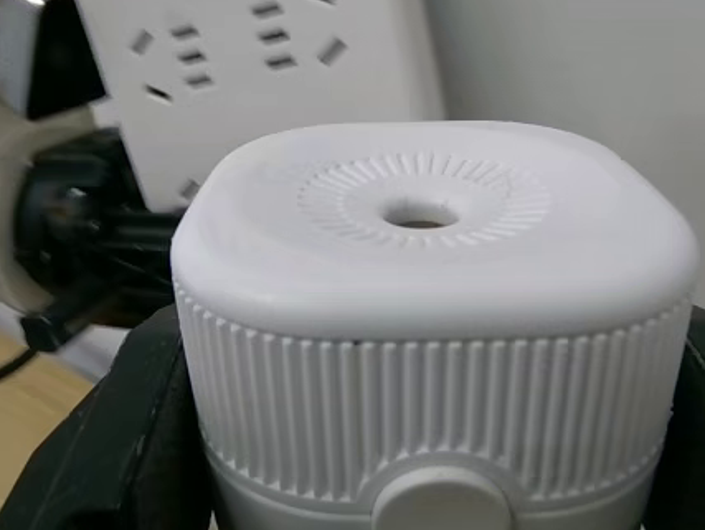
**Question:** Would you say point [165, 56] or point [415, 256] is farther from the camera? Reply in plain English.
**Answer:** Point [165, 56].

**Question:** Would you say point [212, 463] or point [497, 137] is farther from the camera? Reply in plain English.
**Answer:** Point [497, 137].

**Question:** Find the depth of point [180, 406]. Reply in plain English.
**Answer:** Looks like 7.2 cm.

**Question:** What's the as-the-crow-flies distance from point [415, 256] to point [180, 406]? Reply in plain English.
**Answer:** That's roughly 3.1 cm.

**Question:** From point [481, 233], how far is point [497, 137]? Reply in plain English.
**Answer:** ~3.0 cm

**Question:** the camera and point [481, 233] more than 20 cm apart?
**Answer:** No.

